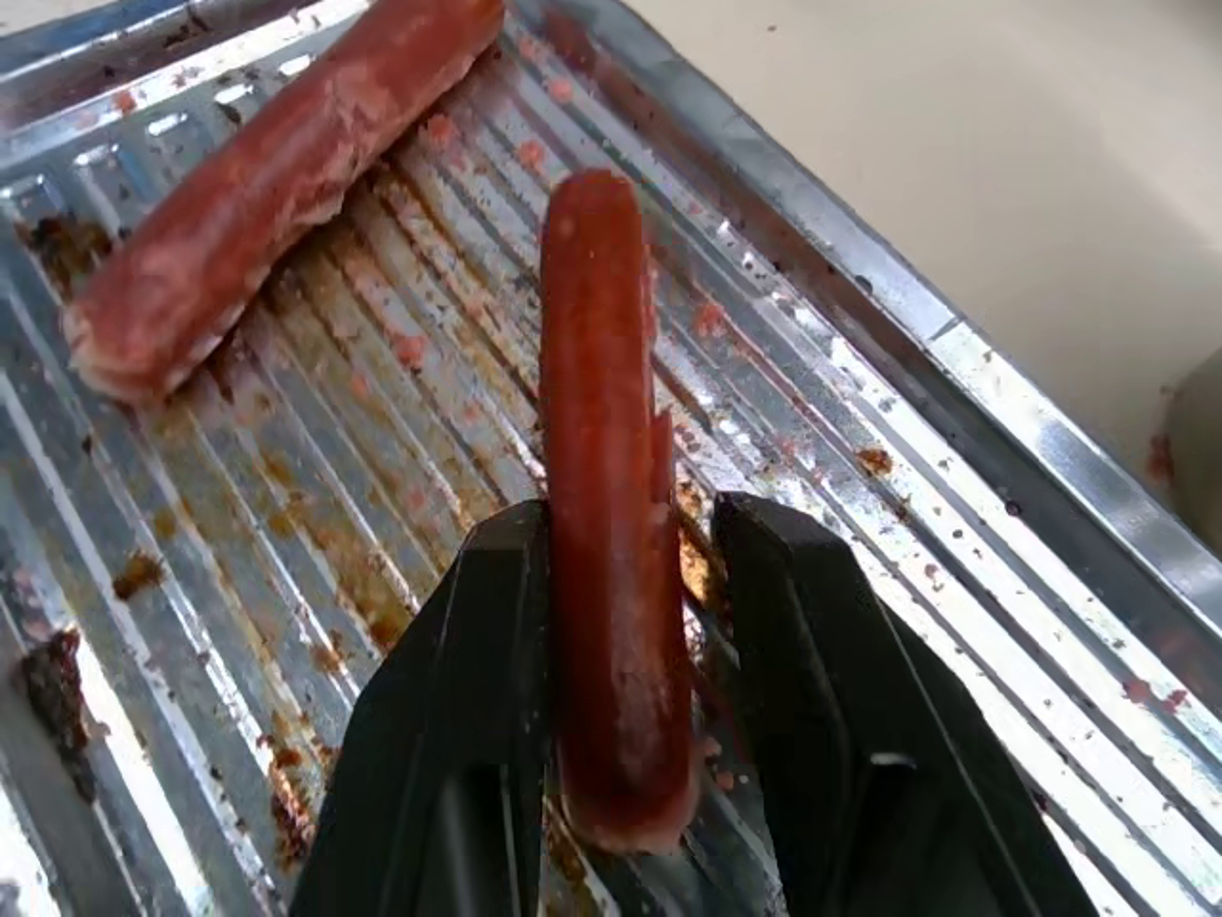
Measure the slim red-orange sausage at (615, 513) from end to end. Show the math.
Physical size ≈ 8.6 cm
Edge pixels: (597, 170), (633, 851)
Size in the image = √((633 − 597)² + (851 − 170)²) = 682 px
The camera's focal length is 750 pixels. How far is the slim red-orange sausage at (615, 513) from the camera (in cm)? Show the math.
Depth = focal length × physical size / size in the image = 750 × 8.6 / 682 = 9.5 cm
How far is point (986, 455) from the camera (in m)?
0.110
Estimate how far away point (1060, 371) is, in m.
0.119
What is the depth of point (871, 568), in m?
0.105
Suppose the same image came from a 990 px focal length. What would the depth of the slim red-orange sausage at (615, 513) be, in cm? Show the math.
Depth = focal length × physical size / size in the image = 990 × 8.6 / 682 = 12.5 cm
